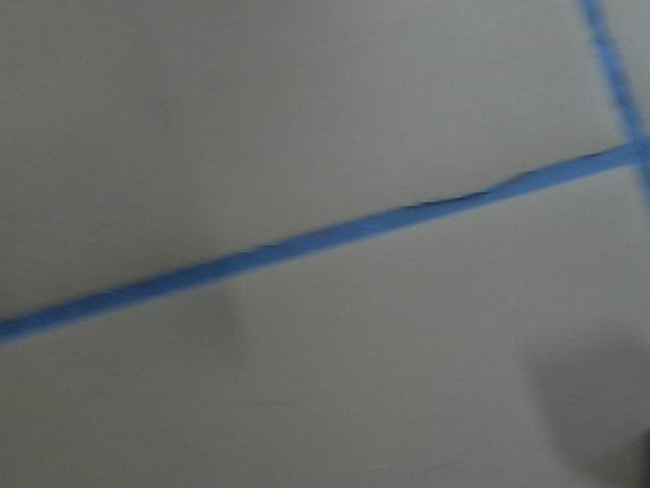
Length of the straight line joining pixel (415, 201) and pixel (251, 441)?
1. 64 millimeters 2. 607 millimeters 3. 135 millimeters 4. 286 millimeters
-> 3
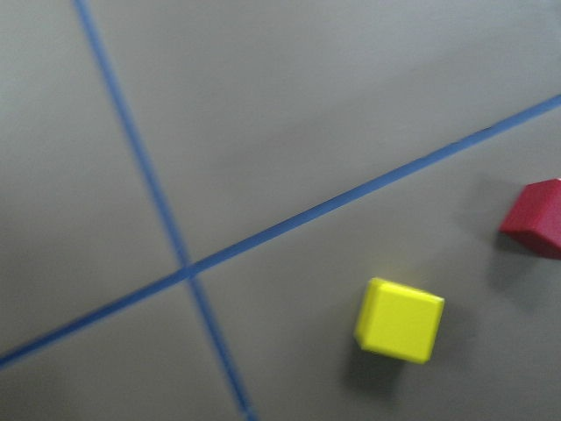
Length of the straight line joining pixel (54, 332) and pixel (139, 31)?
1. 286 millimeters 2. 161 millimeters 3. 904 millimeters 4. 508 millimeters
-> 1
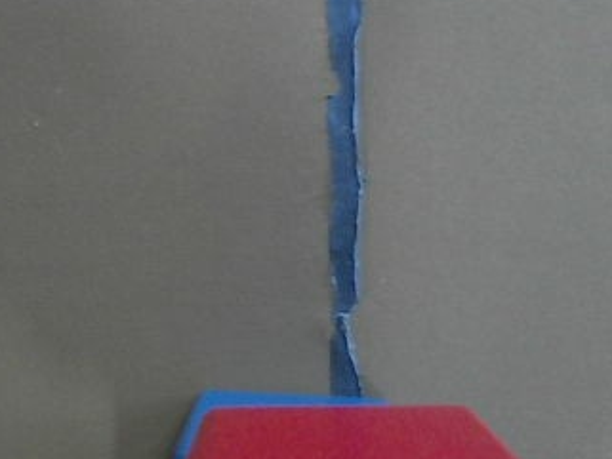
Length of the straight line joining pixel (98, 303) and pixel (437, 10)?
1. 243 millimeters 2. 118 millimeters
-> 2
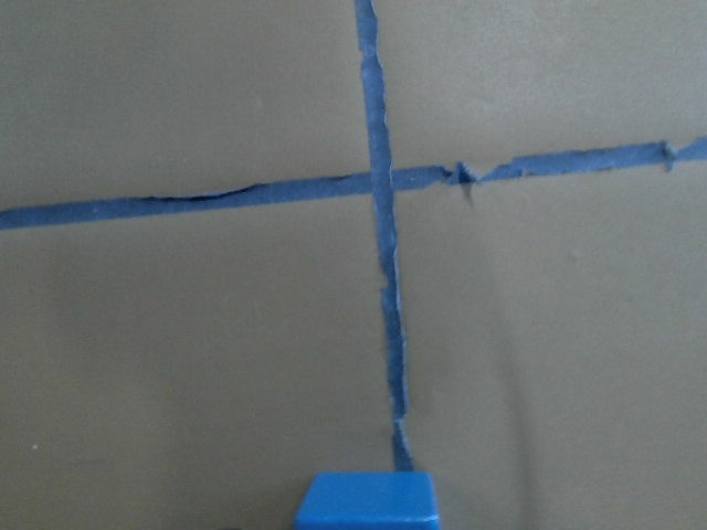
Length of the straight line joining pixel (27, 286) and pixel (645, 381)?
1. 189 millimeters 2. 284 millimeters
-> 2
